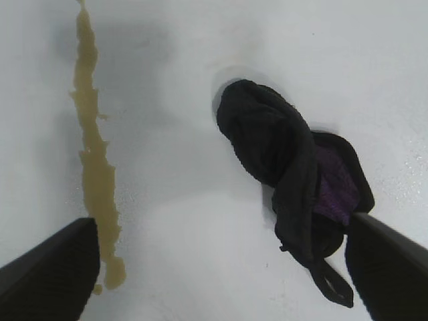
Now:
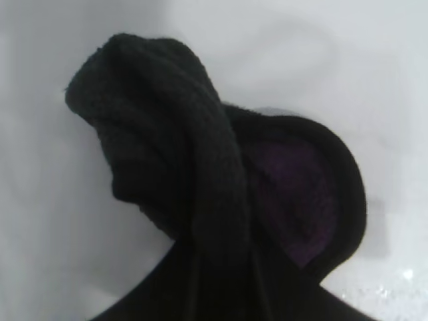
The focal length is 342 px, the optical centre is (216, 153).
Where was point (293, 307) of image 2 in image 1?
on the gripper
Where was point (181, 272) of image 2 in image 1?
on the gripper
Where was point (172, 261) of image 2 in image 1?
on the gripper
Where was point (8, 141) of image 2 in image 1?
out of view
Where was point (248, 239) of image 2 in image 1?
on the gripper
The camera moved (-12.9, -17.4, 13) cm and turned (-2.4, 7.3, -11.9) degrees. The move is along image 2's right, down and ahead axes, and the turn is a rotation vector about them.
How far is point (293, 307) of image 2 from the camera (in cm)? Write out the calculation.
In image 1: it moves with the camera, so can't triangulate
Depth by eye ≈ 6.7 cm
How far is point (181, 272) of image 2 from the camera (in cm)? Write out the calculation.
In image 1: it moves with the camera, so can't triangulate
Depth by eye ≈ 8.2 cm
